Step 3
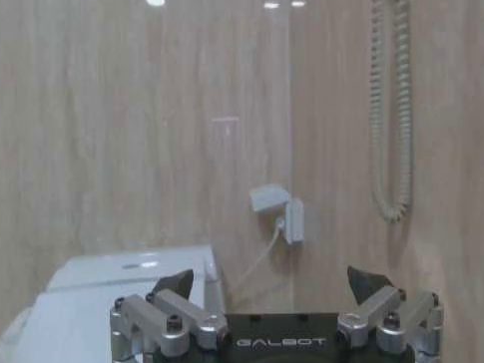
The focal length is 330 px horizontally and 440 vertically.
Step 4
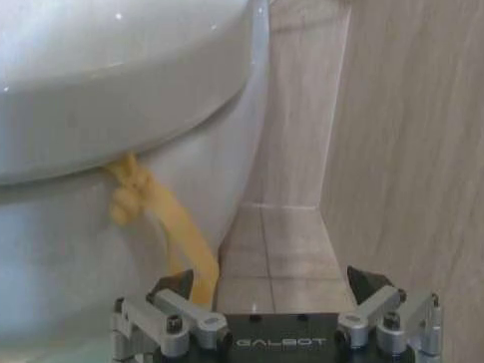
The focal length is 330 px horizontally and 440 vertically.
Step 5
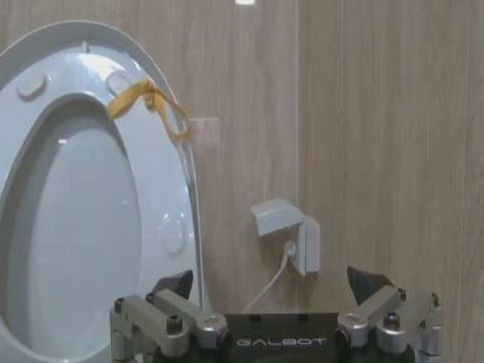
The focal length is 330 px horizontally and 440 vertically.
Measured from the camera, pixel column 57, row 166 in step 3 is 895 millimeters away.
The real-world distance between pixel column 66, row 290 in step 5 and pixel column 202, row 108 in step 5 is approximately 443 millimeters.
